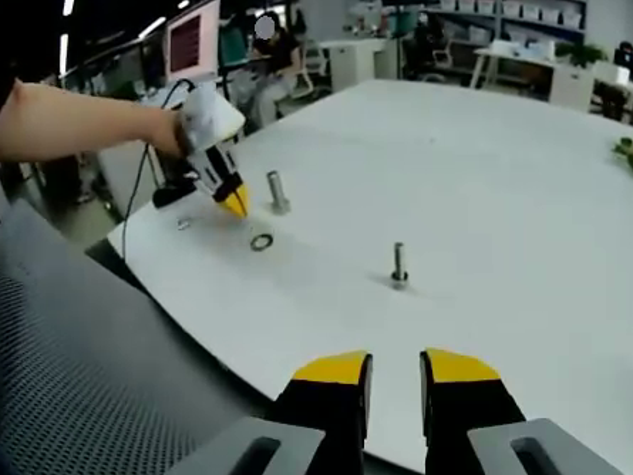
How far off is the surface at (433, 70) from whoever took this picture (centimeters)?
I'd say 386.4 cm.
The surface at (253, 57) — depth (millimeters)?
Roughly 1877 mm.
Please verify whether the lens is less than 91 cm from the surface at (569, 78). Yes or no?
No
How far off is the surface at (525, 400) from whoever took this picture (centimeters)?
About 19.0 cm from the camera.
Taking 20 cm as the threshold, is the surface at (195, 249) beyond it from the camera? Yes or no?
Yes
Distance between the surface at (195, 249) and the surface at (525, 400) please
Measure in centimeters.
approx 47.1 cm
